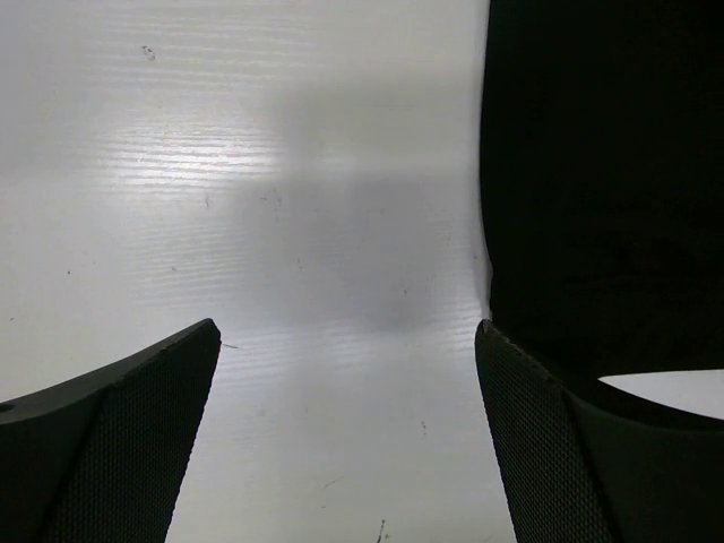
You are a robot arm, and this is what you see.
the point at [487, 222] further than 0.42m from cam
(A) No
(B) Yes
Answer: (A)
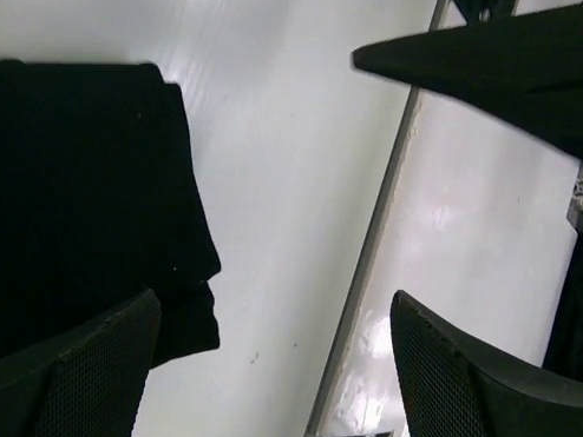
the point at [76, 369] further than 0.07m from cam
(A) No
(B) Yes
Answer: (B)
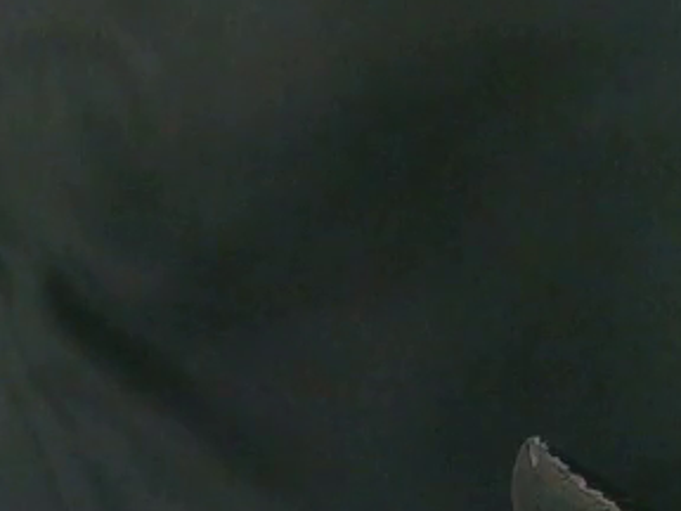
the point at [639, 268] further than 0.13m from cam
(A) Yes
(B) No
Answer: (A)
